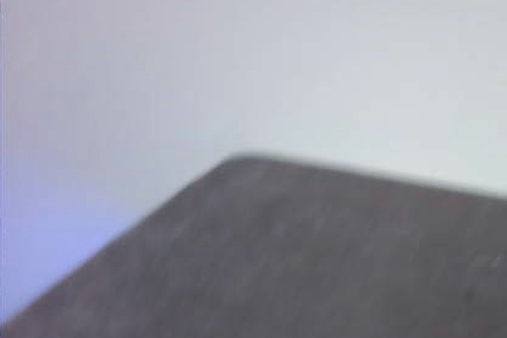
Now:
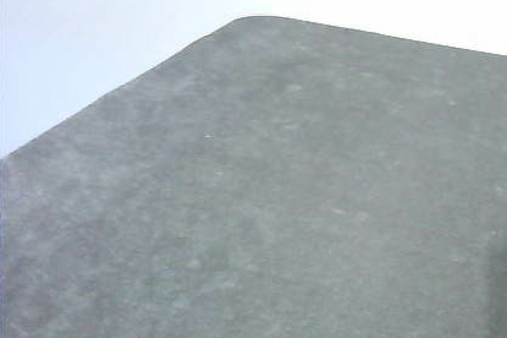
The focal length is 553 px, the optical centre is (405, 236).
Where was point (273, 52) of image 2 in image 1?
[260, 192]
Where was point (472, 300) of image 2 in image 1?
out of view
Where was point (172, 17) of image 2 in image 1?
[168, 156]
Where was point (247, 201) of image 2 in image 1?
out of view
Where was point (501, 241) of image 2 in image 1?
out of view
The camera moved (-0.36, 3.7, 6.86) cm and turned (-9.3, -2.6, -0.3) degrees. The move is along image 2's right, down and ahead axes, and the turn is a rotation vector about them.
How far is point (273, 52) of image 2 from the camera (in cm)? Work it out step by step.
Match in image 1: (260, 192)
Lens distortion: small
Without the rotation = (260, 192) rotated by (9.3, 2.6, 0.3) degrees = (284, 100)
Parallax in y = 100 - 52 = 48 px
Pixels from centre = 100 - 236 = -136 px
Depth = (focal length * move down - pixels from centre * move ahead) / parallax = (553 * 3.7 - (-136) * 6.86) / 48 = (2046.1 - (-932.96)) / 48 = 2979.06 / 48 = 62.1 cm
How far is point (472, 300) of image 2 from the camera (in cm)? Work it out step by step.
Match in image 1: out of view, so can't triangulate
Estimated depth: about 32.4 cm
